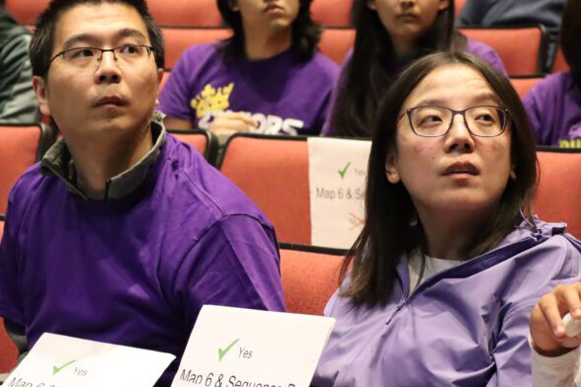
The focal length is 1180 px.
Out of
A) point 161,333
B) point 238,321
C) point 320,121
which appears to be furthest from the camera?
point 320,121

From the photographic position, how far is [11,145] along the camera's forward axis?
9.53ft

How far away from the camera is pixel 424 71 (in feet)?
5.87

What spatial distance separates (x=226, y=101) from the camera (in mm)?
3274

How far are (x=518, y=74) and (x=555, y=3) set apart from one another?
70 centimetres

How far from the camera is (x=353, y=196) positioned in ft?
7.73

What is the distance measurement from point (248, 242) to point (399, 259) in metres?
0.24

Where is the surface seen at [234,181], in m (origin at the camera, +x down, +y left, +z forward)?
(-0.03, 0.13, 2.69)

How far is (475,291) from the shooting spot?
1.61 m

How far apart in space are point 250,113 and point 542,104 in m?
0.79

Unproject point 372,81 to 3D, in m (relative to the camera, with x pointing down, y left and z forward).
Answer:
(-0.29, -0.21, 3.00)

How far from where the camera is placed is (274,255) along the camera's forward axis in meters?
1.88

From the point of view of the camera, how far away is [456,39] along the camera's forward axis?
10.2 feet

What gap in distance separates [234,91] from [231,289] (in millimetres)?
1551

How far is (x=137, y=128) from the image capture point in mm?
1973

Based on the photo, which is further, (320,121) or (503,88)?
(320,121)

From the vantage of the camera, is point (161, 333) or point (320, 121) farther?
point (320, 121)

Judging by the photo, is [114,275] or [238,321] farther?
[114,275]

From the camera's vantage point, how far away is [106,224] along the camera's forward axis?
1.92 m

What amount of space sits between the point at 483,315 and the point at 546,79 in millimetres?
1488

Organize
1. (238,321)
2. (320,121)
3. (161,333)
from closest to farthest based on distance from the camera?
(238,321) → (161,333) → (320,121)

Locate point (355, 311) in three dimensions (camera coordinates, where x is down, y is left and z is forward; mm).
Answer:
(175, -96, 1753)

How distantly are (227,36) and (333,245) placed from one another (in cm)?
181
